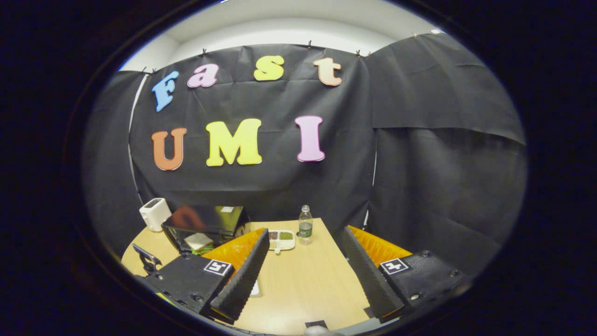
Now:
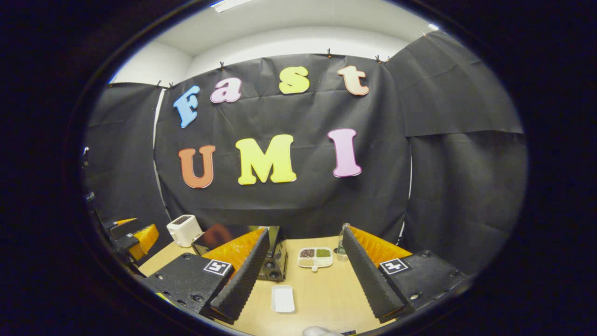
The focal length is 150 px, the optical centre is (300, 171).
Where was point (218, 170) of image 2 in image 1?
[188, 152]
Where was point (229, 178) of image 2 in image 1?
[198, 159]
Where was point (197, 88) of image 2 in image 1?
[176, 73]
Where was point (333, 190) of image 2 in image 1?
[296, 174]
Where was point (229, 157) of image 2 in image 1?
[199, 139]
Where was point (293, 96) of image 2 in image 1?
[265, 83]
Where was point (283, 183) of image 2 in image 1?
[249, 165]
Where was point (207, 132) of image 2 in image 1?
[180, 115]
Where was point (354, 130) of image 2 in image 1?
[320, 118]
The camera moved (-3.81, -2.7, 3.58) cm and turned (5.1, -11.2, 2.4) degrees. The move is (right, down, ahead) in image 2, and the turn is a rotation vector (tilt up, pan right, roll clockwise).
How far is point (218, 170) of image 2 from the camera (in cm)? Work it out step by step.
Same point in image 1: (188, 152)
Lens distortion: too large to triangulate
Estimated depth ≈ 83.7 cm
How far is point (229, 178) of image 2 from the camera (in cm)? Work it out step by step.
Same point in image 1: (198, 159)
Lens distortion: too large to triangulate
Estimated depth ≈ 84.5 cm
